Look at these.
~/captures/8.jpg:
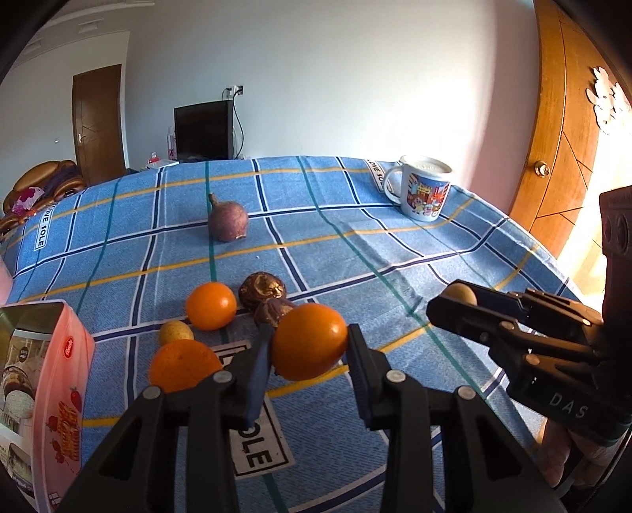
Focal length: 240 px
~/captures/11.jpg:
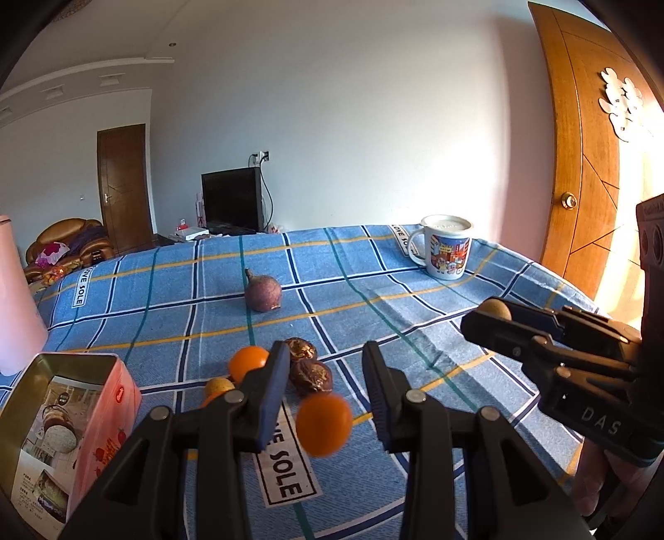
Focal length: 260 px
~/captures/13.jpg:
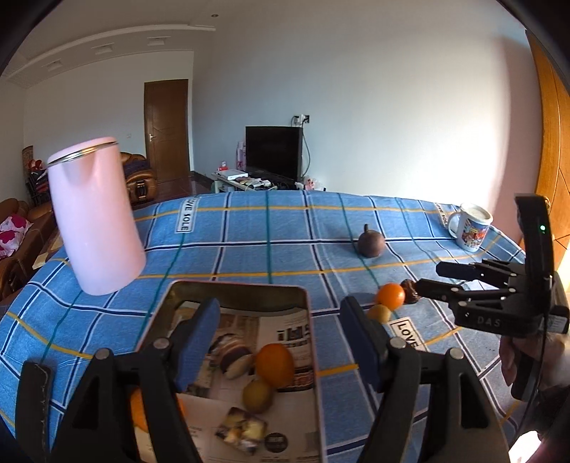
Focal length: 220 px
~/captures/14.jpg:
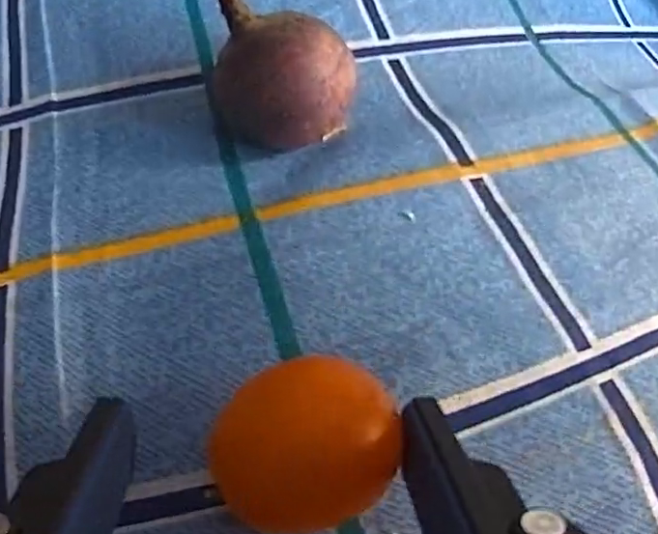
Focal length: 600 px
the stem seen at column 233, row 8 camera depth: 6.7 inches
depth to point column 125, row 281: 6.2 inches
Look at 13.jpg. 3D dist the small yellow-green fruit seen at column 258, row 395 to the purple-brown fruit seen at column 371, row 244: 11.3 inches
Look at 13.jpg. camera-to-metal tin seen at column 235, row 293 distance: 9.0 inches
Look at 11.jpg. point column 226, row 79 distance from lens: 60.2 inches
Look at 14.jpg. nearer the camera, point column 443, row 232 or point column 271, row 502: Point column 271, row 502
